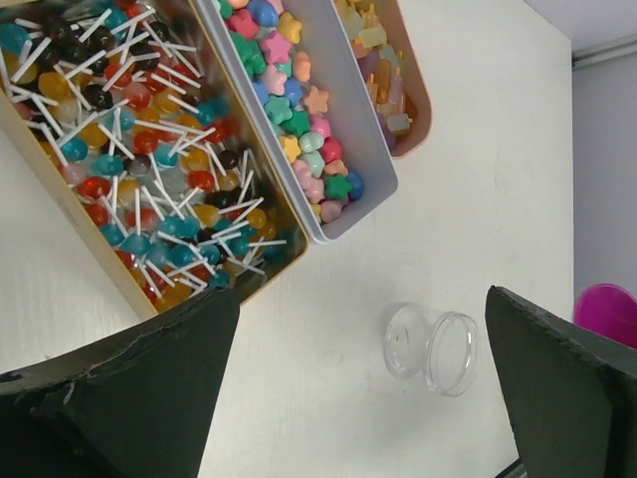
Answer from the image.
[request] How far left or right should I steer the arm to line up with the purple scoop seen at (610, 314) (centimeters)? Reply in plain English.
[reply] Centering the tool tip on the purple scoop seen at (610, 314) calls for a sideways translation of 15.5 cm to the right.
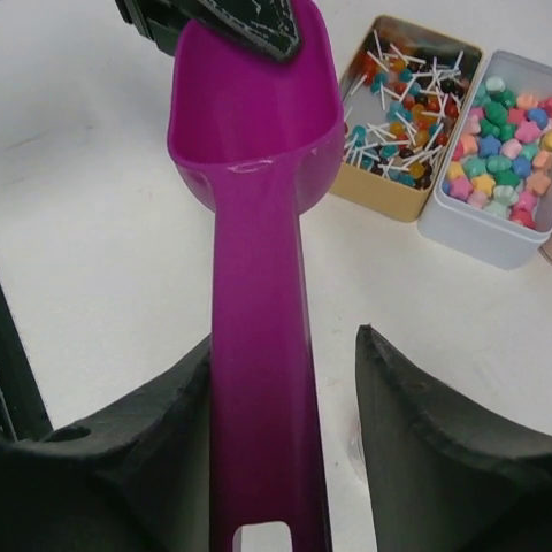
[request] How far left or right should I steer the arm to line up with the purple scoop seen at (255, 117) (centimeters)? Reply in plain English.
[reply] Centering the tool tip on the purple scoop seen at (255, 117) calls for a sideways translation of 1.6 cm to the left.
